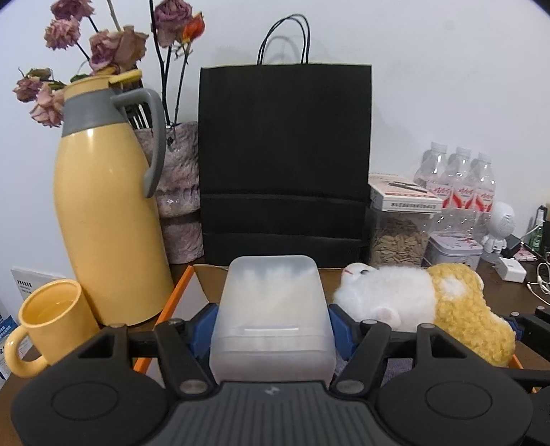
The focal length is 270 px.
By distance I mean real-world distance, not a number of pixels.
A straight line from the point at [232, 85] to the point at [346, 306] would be 13.2 inches long.
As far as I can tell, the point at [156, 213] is 12.8 inches from the camera.
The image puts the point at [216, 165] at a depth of 15.2 inches.
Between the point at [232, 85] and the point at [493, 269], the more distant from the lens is the point at [493, 269].
